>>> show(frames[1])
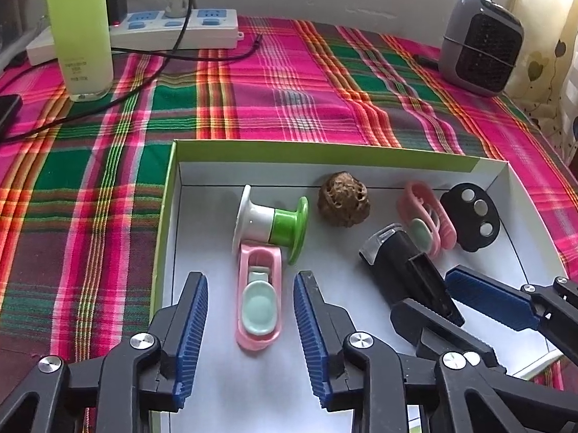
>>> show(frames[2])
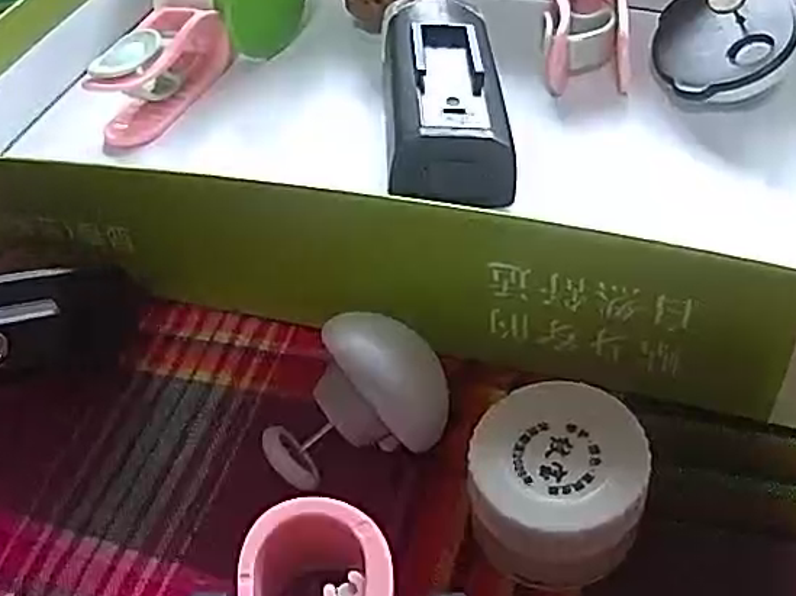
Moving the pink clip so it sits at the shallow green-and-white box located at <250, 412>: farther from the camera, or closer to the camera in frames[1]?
closer

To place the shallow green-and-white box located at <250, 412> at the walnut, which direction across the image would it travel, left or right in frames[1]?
right

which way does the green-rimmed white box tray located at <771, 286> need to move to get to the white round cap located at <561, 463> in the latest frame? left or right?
left

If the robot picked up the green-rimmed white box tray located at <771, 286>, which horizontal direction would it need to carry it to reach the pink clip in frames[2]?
left

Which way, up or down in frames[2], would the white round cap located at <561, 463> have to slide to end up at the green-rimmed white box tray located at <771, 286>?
up

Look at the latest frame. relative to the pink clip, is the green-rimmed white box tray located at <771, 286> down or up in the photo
up

